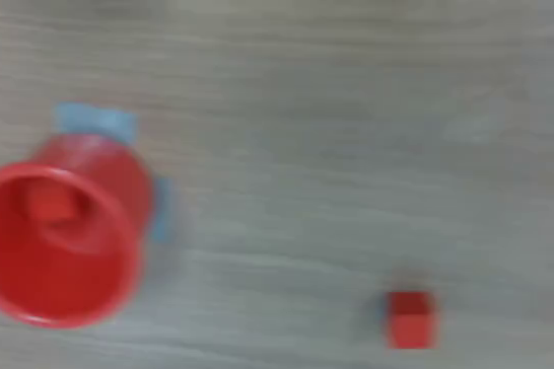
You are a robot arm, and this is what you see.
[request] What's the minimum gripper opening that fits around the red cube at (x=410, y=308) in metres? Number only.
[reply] 0.027
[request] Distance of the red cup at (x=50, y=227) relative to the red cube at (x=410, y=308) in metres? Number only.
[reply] 0.223
